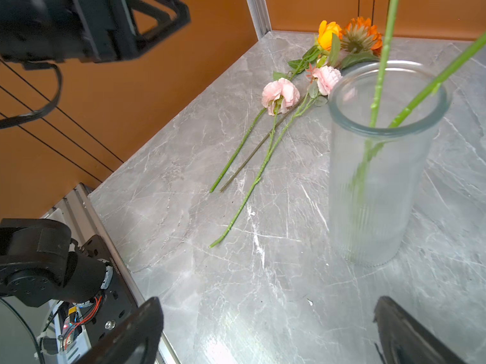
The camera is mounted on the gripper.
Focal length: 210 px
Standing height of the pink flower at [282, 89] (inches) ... 2.1
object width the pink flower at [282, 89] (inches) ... 2.9
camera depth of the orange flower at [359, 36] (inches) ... 17.3
